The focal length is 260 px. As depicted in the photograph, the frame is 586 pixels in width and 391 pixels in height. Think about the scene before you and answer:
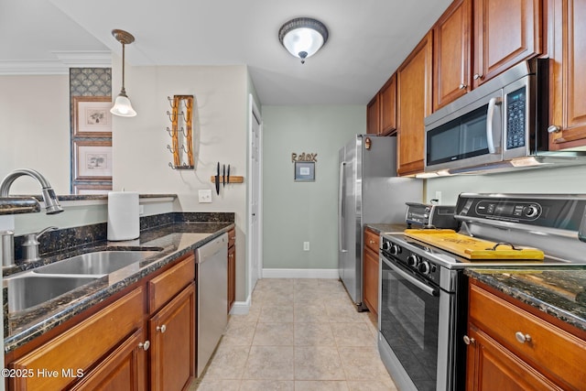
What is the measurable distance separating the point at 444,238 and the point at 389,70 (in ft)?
5.77

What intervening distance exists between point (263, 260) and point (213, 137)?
1824mm

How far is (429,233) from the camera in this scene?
171 cm

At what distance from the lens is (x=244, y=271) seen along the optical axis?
249 cm

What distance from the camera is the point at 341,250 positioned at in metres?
3.04

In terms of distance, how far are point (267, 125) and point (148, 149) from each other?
156 centimetres

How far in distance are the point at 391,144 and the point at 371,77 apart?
0.75m

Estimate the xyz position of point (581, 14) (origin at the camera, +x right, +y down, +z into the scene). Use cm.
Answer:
(105, -66, 93)

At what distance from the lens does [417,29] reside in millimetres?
1877

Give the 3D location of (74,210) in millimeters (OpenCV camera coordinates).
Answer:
(-1178, 79, 1379)

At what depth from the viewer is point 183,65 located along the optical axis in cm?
244

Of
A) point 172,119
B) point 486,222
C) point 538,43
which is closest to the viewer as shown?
point 538,43

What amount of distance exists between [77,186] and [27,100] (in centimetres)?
109

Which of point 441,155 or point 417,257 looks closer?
point 417,257

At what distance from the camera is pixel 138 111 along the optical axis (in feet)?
8.03

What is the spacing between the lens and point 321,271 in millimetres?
3494

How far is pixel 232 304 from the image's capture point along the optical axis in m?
2.43

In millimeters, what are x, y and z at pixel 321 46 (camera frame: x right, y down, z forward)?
(232, -1201, 2057)

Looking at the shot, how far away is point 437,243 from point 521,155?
1.81 ft

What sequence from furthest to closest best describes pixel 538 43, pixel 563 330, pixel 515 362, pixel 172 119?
pixel 172 119 → pixel 538 43 → pixel 515 362 → pixel 563 330

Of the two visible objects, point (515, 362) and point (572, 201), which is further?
point (572, 201)

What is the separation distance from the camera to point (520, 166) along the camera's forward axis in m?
1.28
